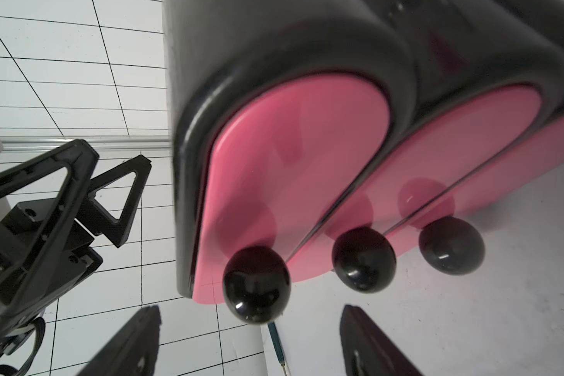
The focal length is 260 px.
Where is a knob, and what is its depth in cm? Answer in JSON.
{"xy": [256, 273], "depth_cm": 9.6}
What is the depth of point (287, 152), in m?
0.06
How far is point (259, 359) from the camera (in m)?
0.60
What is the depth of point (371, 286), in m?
0.12
